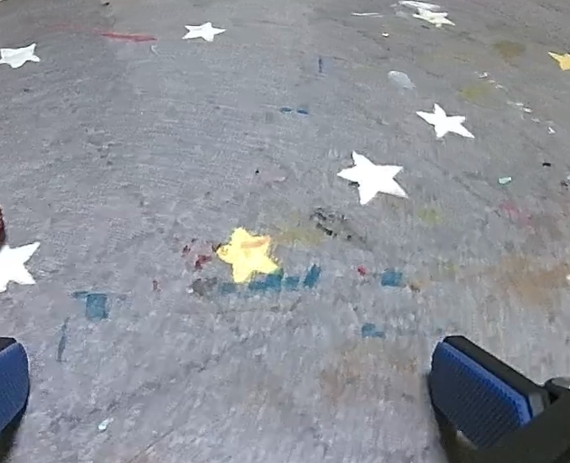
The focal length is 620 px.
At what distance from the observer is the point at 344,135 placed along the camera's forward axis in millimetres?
253

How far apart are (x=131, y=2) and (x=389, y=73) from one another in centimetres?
17.2

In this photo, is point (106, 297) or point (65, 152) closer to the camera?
point (106, 297)

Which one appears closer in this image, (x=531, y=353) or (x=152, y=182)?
(x=531, y=353)

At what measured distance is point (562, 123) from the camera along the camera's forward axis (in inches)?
10.75

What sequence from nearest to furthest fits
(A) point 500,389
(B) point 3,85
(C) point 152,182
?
(A) point 500,389, (C) point 152,182, (B) point 3,85

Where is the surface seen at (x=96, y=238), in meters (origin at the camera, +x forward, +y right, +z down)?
(0.200, -0.062, 0.003)

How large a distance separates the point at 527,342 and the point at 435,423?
43mm

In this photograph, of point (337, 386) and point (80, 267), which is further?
point (80, 267)

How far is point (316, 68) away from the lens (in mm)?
297

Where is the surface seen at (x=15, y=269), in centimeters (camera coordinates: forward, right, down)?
(18.6, -8.6, 1.3)

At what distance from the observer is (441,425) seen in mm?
153

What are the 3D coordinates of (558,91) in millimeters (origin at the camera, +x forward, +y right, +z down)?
(296, 144, -70)

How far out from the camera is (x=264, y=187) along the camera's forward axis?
225mm

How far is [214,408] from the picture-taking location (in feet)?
0.508

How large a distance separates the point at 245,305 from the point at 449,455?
0.240 ft

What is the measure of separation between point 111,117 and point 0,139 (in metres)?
0.049

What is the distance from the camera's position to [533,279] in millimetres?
196

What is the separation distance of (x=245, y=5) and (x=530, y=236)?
0.232 m

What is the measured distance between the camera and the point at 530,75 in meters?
0.307

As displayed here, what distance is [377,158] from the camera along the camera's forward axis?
0.243m

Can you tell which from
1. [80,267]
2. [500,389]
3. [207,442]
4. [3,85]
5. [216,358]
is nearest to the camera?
[500,389]
